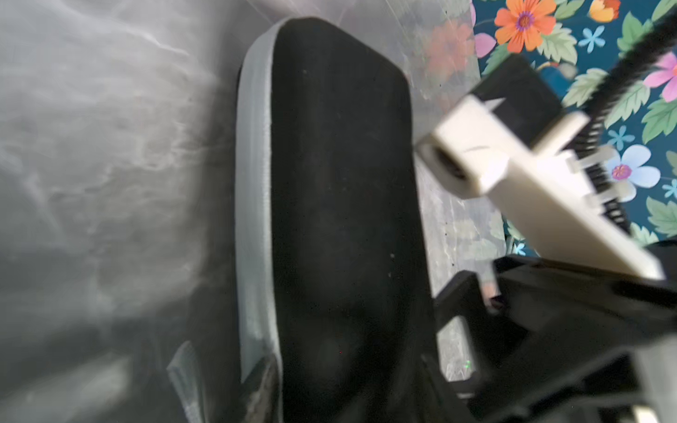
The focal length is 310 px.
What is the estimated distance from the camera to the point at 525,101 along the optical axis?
0.331 ft

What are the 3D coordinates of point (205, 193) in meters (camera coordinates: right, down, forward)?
(-0.045, -0.006, 0.108)

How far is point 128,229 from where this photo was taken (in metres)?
0.090

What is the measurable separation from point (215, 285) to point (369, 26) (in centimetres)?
17.6

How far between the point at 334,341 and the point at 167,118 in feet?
0.277

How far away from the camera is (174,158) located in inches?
3.95

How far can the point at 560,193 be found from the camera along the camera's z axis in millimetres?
97

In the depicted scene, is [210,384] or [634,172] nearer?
[210,384]

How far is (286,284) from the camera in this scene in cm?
9.6

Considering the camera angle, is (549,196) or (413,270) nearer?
(549,196)

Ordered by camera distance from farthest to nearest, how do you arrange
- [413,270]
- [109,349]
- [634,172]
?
[634,172] → [413,270] → [109,349]

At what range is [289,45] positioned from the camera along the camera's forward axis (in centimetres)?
10.8

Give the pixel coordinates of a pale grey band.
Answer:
[252, 184]

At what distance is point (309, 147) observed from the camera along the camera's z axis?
0.105 metres

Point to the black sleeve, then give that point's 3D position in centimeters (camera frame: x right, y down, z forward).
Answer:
[344,204], at (0.2, -0.3, 11.3)

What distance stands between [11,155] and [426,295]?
0.451ft

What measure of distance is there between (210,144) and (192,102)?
0.014m

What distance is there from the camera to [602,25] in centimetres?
44.6

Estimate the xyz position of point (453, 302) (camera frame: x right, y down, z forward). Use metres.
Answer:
(0.052, 0.039, 0.143)
